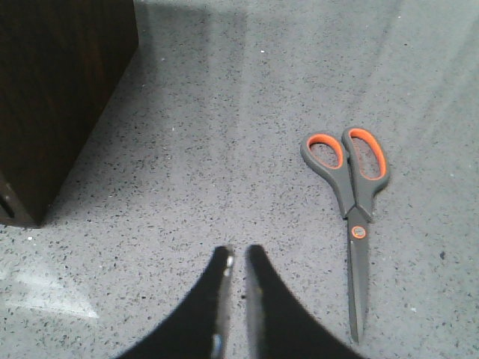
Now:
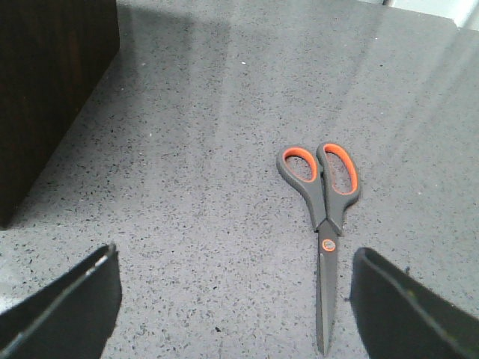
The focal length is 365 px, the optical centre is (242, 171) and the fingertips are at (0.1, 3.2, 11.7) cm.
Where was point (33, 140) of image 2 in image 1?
[60, 140]
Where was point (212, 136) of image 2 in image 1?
[235, 127]
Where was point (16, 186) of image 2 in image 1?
[47, 185]
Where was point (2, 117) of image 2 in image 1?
[30, 118]
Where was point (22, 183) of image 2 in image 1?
[53, 182]
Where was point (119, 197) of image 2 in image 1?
[146, 191]
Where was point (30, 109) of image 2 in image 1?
[56, 109]
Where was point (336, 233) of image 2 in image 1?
[366, 220]
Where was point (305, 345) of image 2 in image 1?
[339, 334]
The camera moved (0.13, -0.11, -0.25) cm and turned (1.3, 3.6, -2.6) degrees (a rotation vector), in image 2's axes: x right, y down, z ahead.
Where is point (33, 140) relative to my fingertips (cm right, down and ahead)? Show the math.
In image 1: (60, 140)
Lens distortion: small
With the camera's turn undone = (60, 140) rotated by (-1.3, -3.6, 2.6) degrees = (32, 138)
Shift in y = 138 - 140 = -2 px, too small to triangulate
Depth: about 28.0 cm
Right of the camera: about -15.8 cm
Down from the camera: about -2.4 cm
From the fingertips = (right, down, depth) - fingertips = (-15.8, -2.4, 28.0) - (0.1, 3.2, 11.7) = (-15.9, -5.6, 16.3) cm
Between the fingers? no
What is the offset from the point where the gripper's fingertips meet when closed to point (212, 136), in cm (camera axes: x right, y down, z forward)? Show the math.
In image 1: (235, 127)
Lens distortion: small
With the camera's turn undone = (235, 127) rotated by (-1.3, -3.6, 2.6) degrees = (214, 134)
Shift in x = 214 - 212 = 2 px, too small to triangulate
Depth: about 36.3 cm
Right of the camera = (x - centre x) * depth / focal length = (212 - 242) * 36.3 / 365 = -3.0 cm
Down from the camera = (y - centre y) * depth / focal length = (136 - 171) * 36.3 / 365 = -3.5 cm
From the fingertips = (right, down, depth) - fingertips = (-3.0, -3.5, 36.3) - (0.1, 3.2, 11.7) = (-3.1, -6.7, 24.6) cm
Between the fingers? no
